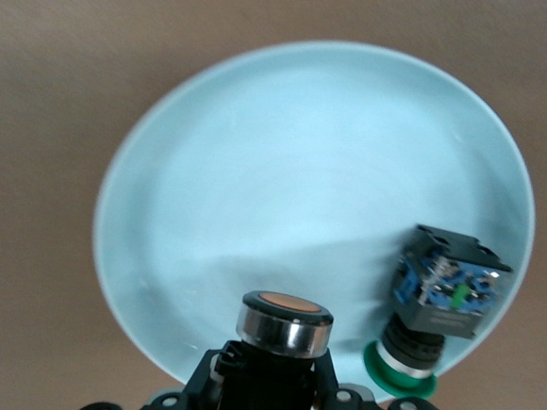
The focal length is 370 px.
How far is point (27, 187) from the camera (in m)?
0.15
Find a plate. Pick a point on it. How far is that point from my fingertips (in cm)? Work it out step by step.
Where the fingertips would meet: at (267, 368), depth ≈ 16.4 cm
Plate: at (284, 173), depth ≈ 15.3 cm
Ahead = object depth - fingertip depth = 15.3 - 16.4 = -1.1 cm
Right of the fingertips ≈ 0.8 cm
Down from the fingertips ≈ -8.6 cm
Straight-line distance = √(ahead² + right² + down²) = √((-1.1)² + 0.8² + (-8.6)²) = 8.7 cm
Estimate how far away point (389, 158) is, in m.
0.15
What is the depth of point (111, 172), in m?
0.13
